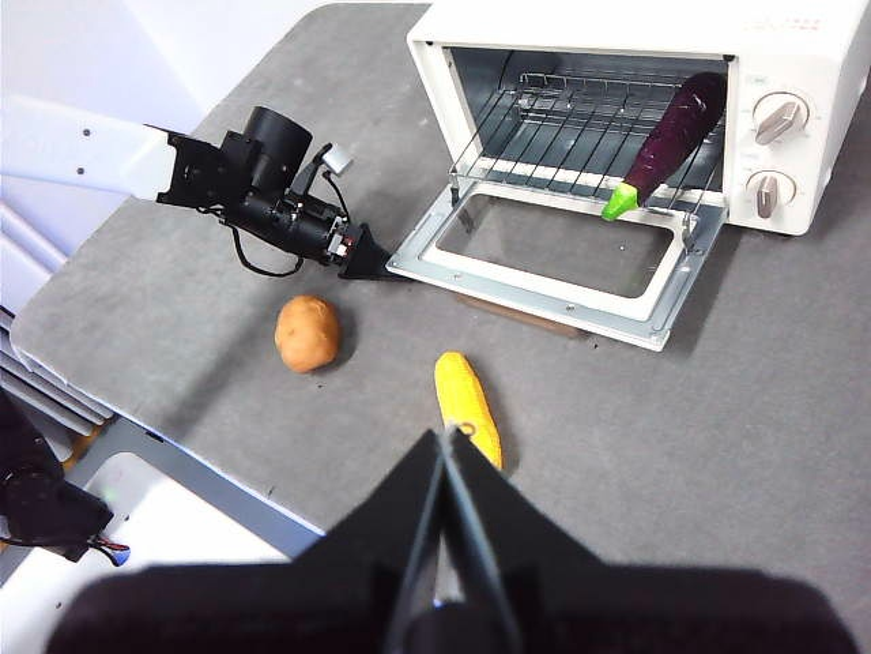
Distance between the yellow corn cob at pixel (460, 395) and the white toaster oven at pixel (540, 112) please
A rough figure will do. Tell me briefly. It comes to 15 inches.
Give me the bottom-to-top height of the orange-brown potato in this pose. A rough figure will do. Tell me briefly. I'd say 2 inches.
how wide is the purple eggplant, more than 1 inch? yes
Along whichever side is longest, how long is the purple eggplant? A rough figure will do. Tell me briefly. 6 inches or so.
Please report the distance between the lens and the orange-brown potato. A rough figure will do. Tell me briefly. 24 inches, roughly.
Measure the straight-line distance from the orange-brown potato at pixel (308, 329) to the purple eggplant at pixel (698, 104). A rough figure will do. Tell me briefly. Just about 16 inches.
